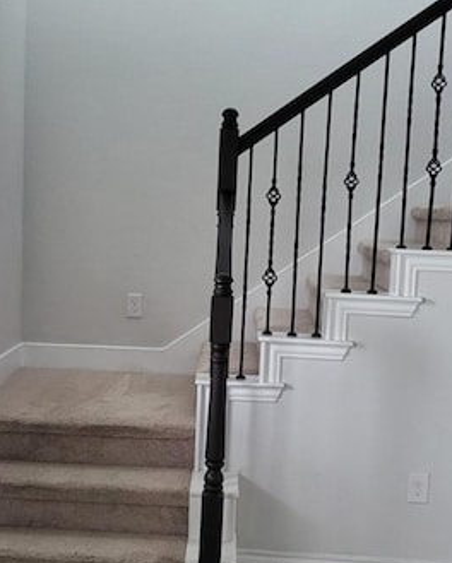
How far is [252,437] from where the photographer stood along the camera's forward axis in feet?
12.8

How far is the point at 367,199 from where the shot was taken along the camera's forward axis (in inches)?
204

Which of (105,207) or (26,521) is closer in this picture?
(26,521)

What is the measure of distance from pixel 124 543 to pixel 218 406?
65 centimetres

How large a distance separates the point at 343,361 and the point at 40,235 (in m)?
2.06

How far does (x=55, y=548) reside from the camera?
11.5 feet

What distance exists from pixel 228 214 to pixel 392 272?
803 mm

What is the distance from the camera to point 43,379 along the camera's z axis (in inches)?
190

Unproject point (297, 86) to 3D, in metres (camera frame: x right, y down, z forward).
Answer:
(0.37, -1.03, 5.09)

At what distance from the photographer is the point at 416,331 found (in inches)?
153

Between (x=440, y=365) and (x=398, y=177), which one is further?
(x=398, y=177)

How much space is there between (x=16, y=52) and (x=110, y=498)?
2.42 m

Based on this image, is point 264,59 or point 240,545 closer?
point 240,545

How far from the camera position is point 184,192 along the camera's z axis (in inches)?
204

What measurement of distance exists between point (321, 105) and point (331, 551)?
2.26 meters

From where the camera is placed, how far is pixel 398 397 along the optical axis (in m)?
3.91

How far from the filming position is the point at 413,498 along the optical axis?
394 cm

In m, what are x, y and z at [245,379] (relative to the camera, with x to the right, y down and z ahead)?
(0.08, 0.40, 3.91)

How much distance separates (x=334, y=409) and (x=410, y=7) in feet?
7.65

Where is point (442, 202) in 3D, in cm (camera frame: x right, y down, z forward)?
(111, -40, 500)

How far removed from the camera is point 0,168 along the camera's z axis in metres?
4.58
